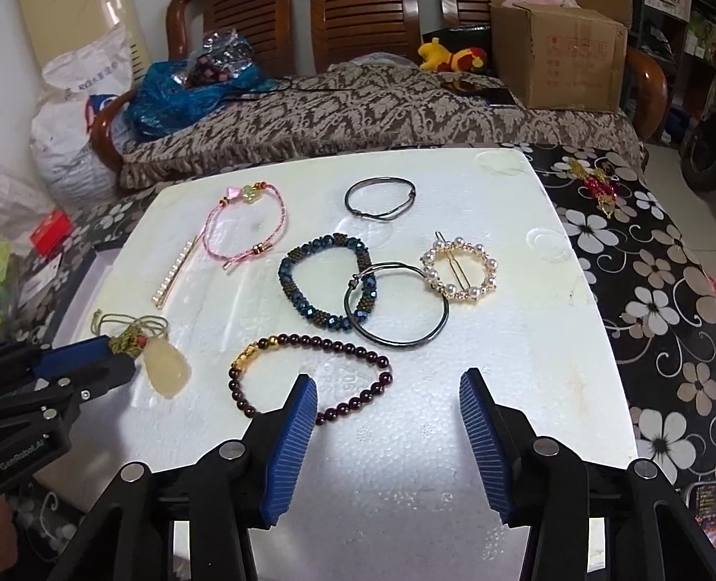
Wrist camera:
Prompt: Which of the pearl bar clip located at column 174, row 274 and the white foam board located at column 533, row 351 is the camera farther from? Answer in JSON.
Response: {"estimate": "pearl bar clip"}

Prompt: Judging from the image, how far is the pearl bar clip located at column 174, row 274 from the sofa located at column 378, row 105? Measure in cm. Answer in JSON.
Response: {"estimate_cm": 76.8}

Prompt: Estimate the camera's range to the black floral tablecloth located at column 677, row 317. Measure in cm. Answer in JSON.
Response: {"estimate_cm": 23.0}

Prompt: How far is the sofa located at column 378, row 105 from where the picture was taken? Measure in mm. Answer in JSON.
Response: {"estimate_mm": 810}

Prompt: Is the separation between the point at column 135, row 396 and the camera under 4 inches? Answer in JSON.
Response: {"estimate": false}

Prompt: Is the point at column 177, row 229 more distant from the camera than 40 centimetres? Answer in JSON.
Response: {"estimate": false}

